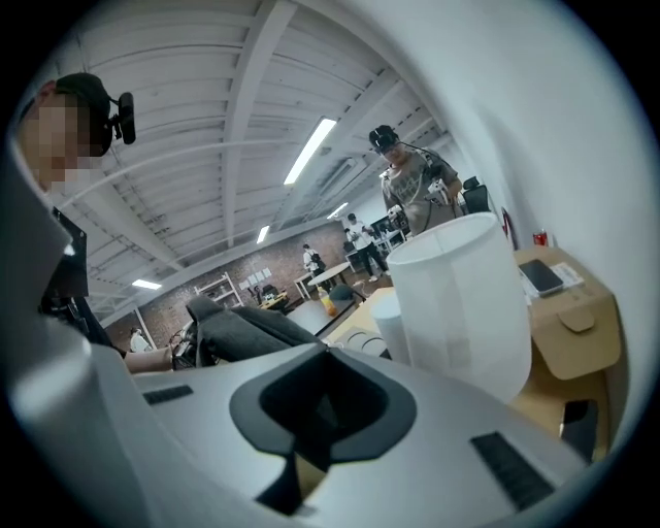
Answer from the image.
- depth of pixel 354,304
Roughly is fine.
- About 1.2 m
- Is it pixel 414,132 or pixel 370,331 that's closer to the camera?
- Pixel 370,331
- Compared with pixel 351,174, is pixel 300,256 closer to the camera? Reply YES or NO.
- NO
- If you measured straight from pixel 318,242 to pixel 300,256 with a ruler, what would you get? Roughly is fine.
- About 0.9 m
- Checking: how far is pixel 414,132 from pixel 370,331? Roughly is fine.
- About 4.6 m
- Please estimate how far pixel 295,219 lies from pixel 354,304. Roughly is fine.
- About 4.7 m
